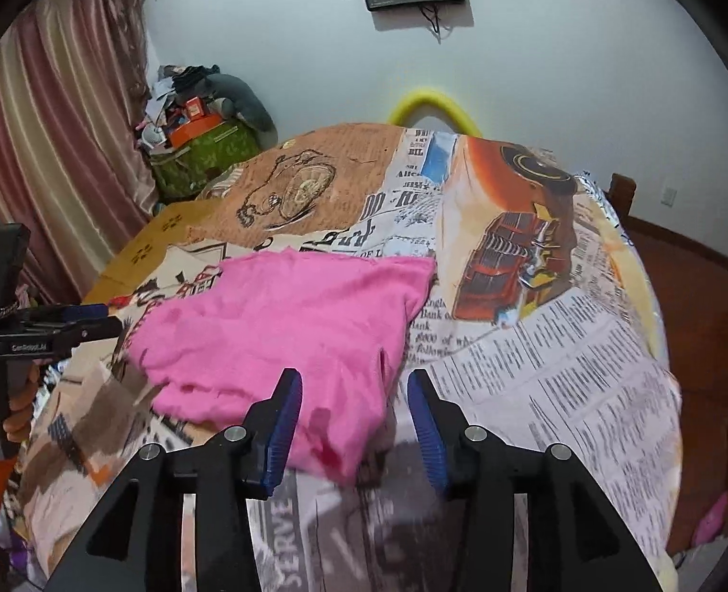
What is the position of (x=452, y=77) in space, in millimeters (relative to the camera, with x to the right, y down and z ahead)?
(377, -913, 950)

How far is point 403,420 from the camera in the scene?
0.170 m

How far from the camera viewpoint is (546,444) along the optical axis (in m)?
0.132

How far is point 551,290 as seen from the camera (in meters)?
0.211

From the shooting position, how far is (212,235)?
0.515 m

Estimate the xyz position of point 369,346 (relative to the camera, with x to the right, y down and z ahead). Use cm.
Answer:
(0.4, 3.6, 20.6)

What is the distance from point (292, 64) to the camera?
109.9cm

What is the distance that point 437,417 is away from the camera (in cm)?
8.6

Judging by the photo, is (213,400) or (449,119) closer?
(213,400)

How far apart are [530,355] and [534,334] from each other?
0.058 feet

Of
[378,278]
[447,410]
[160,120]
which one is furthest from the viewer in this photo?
[160,120]

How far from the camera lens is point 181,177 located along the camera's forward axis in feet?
4.334

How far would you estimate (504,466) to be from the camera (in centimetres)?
6.1

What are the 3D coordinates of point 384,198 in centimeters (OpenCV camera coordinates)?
(3.0, -13.7, 40.1)

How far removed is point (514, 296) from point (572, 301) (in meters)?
0.053

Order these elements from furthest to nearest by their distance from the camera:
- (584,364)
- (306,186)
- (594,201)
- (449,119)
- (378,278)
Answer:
(449,119) > (306,186) > (594,201) > (378,278) > (584,364)

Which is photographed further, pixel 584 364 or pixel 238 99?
pixel 238 99

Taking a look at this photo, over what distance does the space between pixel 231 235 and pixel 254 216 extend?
0.063 meters

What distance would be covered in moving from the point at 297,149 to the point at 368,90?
2.681 feet

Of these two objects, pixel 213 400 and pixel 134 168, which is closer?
pixel 213 400

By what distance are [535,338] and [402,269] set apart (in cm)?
12.4

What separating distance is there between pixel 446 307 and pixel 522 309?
62 millimetres

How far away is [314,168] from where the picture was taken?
21.59 inches
